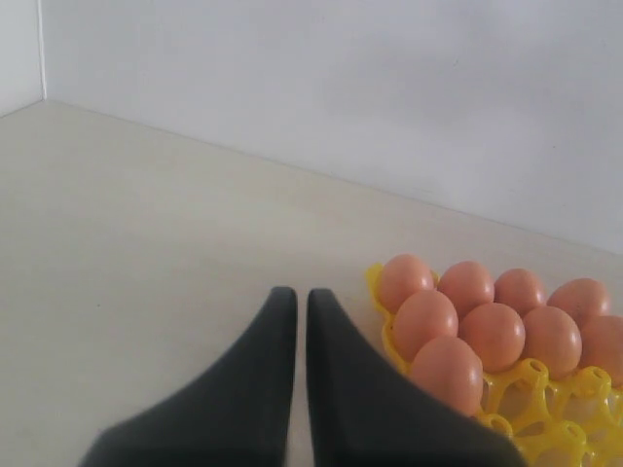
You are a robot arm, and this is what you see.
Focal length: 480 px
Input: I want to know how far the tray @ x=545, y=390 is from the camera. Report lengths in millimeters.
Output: The camera is 341 mm from the tray @ x=545, y=390.
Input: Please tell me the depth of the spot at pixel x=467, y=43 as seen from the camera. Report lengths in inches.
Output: I'd say 20.8 in.
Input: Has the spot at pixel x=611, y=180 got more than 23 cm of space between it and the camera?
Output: Yes.
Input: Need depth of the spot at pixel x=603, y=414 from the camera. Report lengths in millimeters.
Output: Roughly 320 mm.
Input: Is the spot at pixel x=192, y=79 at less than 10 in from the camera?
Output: No.
